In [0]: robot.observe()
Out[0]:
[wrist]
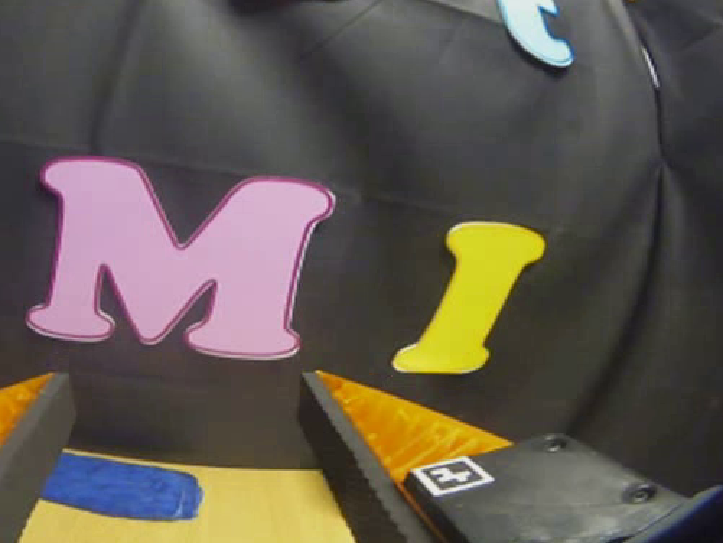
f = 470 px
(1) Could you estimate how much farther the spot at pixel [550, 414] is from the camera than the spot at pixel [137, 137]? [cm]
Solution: approx. 41.6 cm
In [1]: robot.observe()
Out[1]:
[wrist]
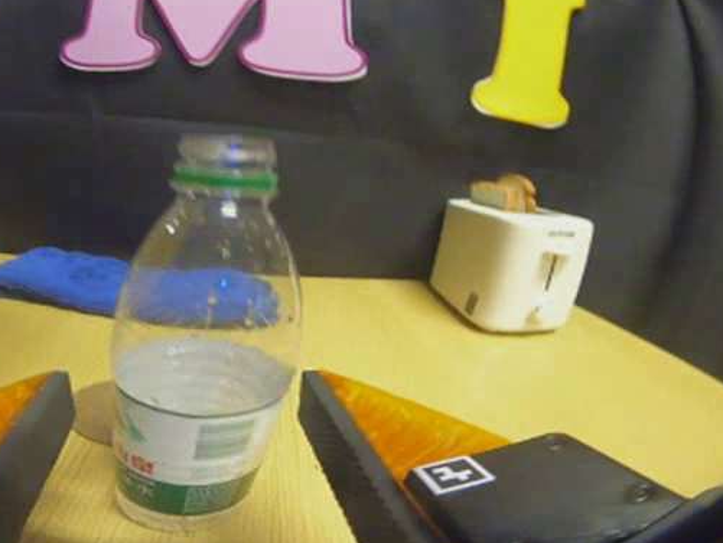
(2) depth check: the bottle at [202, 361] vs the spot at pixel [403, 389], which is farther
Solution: the spot at pixel [403, 389]
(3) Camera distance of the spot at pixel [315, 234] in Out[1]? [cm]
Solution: approx. 69.7 cm
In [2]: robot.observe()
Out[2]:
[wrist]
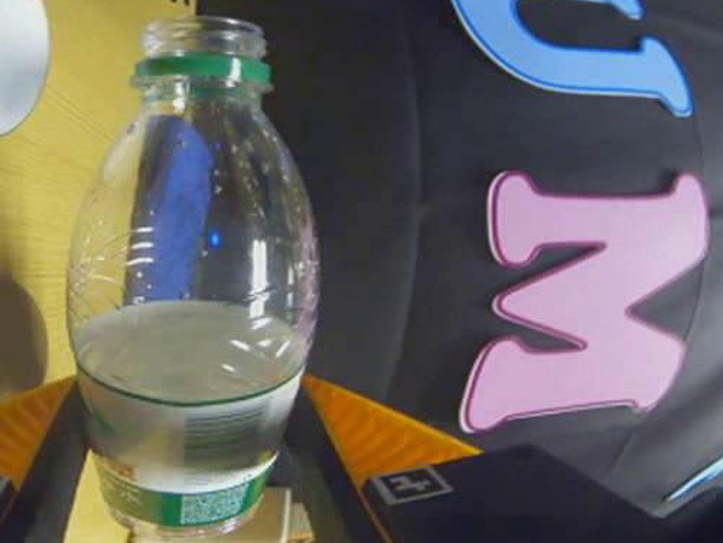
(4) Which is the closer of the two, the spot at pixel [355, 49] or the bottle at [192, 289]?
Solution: the bottle at [192, 289]
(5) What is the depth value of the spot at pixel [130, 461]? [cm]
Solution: approx. 10.4 cm
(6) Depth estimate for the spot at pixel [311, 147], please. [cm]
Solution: approx. 58.5 cm
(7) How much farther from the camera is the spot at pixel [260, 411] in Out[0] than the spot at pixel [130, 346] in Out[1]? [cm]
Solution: 59.5 cm
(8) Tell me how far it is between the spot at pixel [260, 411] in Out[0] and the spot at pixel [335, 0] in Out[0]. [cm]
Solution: approx. 79.1 cm
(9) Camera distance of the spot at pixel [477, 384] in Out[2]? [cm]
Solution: approx. 59.4 cm
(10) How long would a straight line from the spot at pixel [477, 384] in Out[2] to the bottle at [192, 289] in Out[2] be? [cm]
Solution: approx. 56.4 cm
